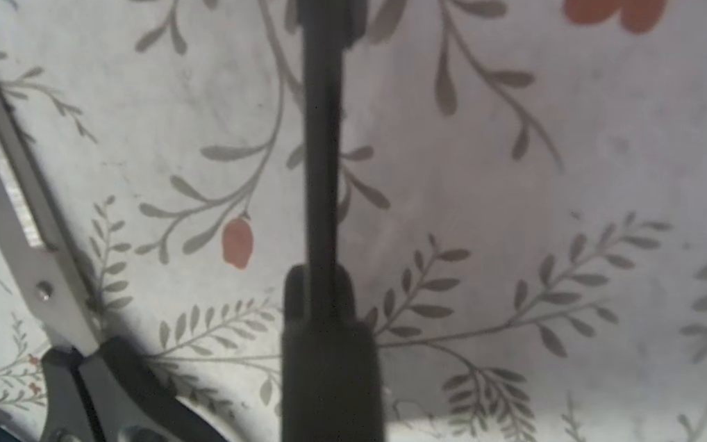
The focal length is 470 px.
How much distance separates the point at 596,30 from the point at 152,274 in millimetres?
98

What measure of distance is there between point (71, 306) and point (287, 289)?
0.055m

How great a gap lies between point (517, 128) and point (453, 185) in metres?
0.014

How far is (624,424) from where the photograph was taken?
0.097 m

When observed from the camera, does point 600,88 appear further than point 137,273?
No

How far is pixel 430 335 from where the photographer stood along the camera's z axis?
0.097 meters

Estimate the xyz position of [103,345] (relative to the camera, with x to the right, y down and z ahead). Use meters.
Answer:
(-0.061, 0.028, 0.110)

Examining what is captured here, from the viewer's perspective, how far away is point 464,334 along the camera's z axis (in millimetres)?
96

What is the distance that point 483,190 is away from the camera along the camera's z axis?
0.278ft

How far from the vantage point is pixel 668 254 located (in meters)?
0.083

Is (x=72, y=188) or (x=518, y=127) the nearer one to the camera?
(x=518, y=127)

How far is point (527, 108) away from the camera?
0.258ft

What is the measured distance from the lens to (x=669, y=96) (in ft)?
0.244

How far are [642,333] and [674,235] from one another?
1.8 cm

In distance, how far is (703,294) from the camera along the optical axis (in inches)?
3.32

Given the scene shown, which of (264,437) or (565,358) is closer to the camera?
(565,358)

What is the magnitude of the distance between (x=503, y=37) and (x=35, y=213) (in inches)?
4.06

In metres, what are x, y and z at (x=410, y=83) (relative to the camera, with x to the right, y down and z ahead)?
(0.009, -0.022, 0.080)

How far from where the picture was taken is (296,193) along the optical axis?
0.301 ft

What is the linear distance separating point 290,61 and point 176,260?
0.050 metres

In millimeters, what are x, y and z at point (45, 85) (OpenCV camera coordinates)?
(-65, -27, 93)
